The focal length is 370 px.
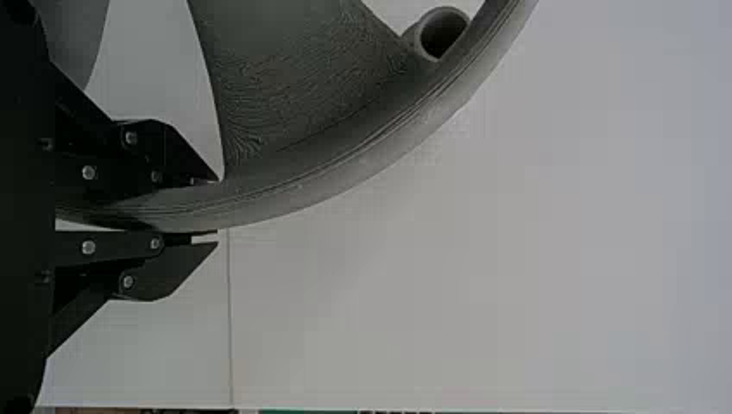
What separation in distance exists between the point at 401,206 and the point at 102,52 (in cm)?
34.2

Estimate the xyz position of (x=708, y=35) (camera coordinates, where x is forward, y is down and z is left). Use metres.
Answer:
(0.324, -0.154, -0.299)

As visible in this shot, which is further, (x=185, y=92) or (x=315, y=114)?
(x=185, y=92)

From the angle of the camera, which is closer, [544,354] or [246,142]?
[246,142]

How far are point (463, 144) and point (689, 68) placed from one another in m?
0.207

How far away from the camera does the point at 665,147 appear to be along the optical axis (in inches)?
12.80

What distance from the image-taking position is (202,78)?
1.202ft

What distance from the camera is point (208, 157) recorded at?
36.4 cm

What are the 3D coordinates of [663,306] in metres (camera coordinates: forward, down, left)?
(0.322, 0.084, -0.259)

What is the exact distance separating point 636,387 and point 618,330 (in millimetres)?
51

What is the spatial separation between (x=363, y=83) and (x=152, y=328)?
0.354m

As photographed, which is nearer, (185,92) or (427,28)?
(427,28)

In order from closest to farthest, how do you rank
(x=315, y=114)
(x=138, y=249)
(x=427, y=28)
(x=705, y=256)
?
(x=138, y=249)
(x=315, y=114)
(x=427, y=28)
(x=705, y=256)

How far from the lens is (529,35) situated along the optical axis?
338 millimetres

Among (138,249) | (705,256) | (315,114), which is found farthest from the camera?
(705,256)

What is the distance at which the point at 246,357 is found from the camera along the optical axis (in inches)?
14.00

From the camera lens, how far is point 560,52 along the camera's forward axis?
335 millimetres

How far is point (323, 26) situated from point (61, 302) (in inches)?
4.56

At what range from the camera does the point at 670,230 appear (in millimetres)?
323

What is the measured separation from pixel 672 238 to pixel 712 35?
182 mm

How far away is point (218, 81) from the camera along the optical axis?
0.444 ft

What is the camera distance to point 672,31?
1.073ft

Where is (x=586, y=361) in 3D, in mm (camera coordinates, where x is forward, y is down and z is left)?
(327, 134, -193)
